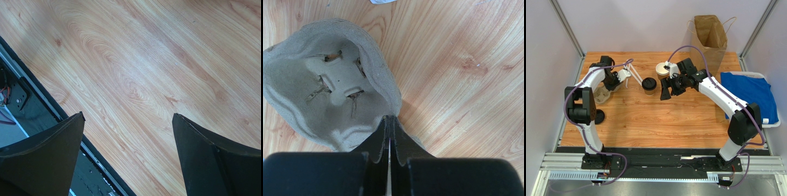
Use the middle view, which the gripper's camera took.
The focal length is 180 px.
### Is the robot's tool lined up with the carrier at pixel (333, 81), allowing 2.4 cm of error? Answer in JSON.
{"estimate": false}

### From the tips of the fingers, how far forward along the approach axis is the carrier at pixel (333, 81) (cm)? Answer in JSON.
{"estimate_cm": 4.1}

